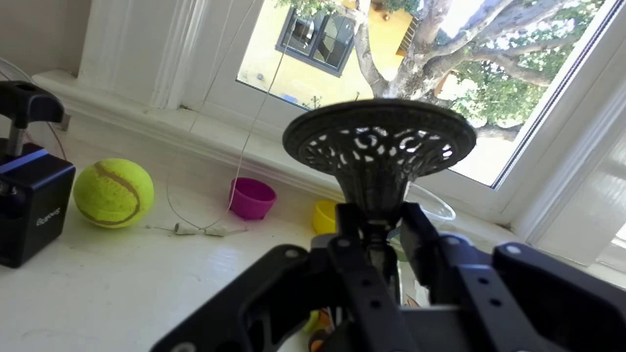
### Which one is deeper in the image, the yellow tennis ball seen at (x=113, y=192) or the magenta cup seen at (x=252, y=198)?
the magenta cup

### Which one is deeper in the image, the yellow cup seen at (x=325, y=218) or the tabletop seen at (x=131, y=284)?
the yellow cup

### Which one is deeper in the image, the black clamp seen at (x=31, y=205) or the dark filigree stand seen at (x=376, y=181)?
the black clamp

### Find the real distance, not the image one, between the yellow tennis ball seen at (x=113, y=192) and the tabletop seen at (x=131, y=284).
0.079 metres

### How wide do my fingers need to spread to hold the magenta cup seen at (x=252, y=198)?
0.059 metres

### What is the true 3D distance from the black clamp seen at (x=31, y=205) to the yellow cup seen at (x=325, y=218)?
0.315 metres

